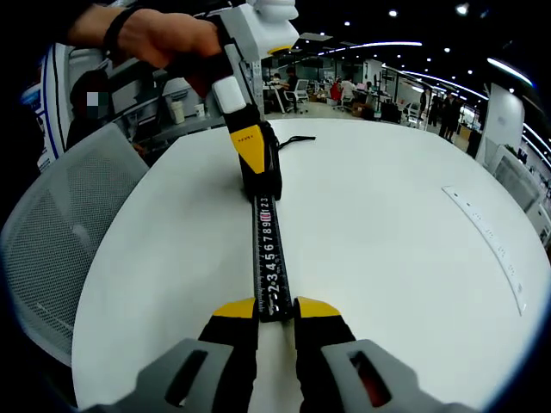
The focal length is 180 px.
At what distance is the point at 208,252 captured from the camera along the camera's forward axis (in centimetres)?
16.8

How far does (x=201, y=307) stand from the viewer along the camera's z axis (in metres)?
0.125

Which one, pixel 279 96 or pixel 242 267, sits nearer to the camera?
pixel 242 267

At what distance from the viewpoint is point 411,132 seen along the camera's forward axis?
1.717 ft

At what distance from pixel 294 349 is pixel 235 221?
0.144 metres

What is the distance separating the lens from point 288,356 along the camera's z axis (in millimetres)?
96

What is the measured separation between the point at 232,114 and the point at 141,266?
18.5cm

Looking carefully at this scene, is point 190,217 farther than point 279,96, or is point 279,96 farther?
point 279,96

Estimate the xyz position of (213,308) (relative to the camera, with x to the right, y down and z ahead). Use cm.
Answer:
(-5.2, 7.8, 12.5)

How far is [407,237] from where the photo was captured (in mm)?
167

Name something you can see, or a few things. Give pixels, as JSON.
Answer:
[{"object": "grey mesh chair", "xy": [52, 249]}]

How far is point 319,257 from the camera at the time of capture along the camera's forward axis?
16.0cm

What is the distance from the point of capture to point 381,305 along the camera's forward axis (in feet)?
0.385

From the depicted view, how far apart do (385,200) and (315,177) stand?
10.7 cm

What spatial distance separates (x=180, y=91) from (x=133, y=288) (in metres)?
1.325

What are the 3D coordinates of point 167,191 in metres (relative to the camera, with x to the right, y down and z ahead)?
(-0.181, -0.034, 0.258)

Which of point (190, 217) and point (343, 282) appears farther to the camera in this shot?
point (190, 217)

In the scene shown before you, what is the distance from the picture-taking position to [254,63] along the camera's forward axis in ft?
2.361
